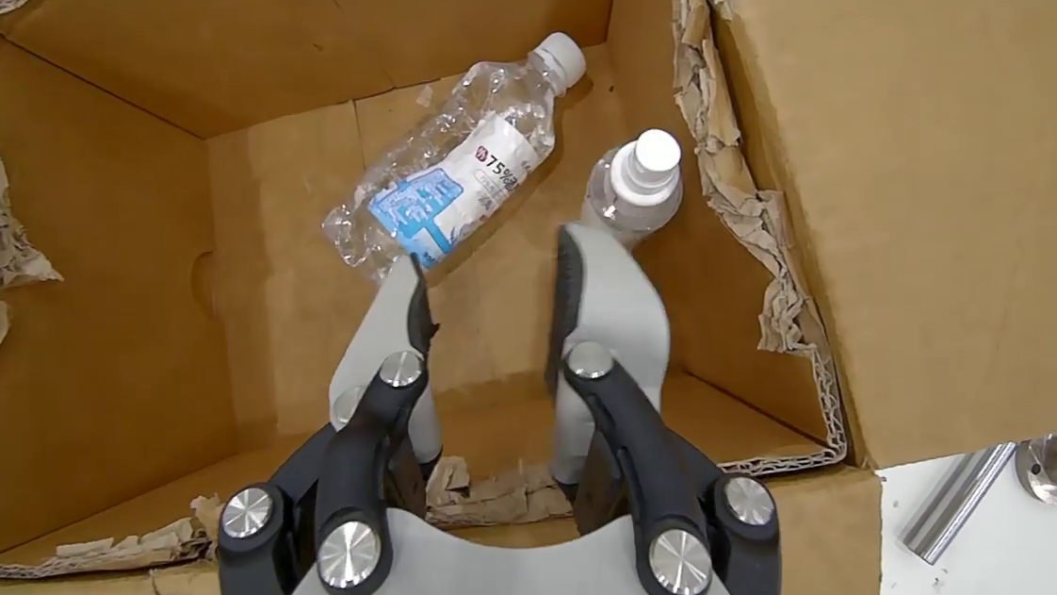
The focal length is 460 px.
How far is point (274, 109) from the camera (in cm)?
31.9
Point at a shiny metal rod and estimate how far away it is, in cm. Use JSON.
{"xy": [945, 513], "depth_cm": 24.6}
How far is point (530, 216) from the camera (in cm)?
30.5
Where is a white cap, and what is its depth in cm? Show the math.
Position in the image: (560, 50)
Endpoints: (547, 37), (579, 80)
Size in pixels = √((579 − 547)² + (80 − 37)²) = 54 px
Actual size ≈ 3.1 cm
Depth = focal length × actual size ÷ size in pixels = 460 × 3.1 ÷ 54 = 26.4 cm
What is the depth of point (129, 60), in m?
0.243
